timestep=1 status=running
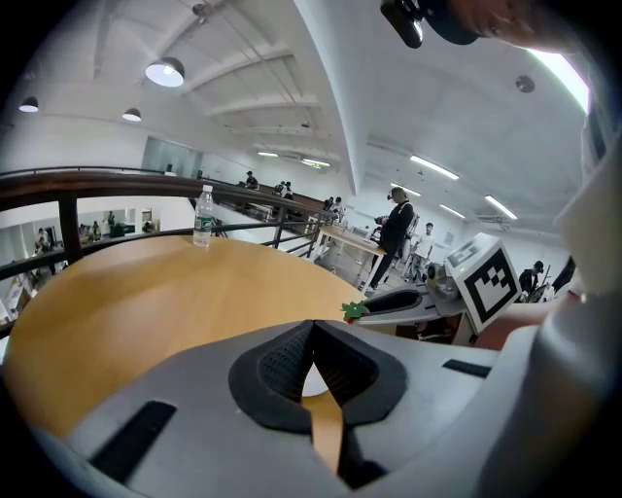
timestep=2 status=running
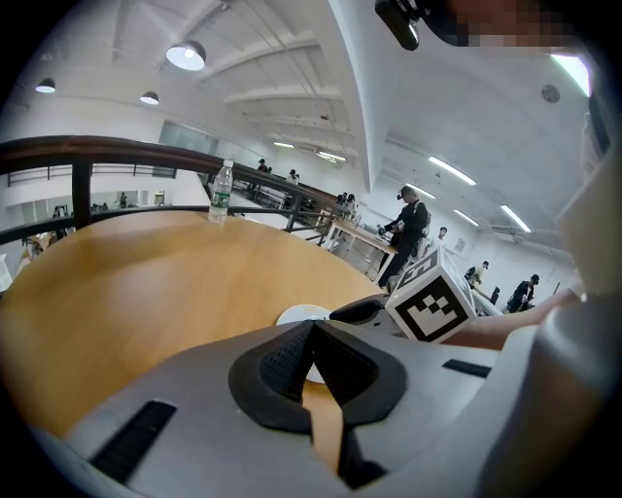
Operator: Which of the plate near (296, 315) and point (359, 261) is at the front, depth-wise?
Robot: plate near (296, 315)
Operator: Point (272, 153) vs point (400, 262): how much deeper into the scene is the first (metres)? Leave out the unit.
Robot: 3.61
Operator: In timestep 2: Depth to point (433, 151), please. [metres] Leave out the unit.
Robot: 2.82
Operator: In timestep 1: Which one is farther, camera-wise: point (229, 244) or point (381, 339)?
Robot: point (229, 244)
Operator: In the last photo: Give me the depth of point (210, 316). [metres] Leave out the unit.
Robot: 0.19
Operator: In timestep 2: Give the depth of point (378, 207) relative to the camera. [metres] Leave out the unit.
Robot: 5.36
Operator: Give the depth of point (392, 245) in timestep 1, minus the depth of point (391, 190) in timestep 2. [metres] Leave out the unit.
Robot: -3.03
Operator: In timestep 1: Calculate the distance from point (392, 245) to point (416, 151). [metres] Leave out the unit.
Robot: 3.30
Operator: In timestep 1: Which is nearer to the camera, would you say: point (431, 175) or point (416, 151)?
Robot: point (416, 151)
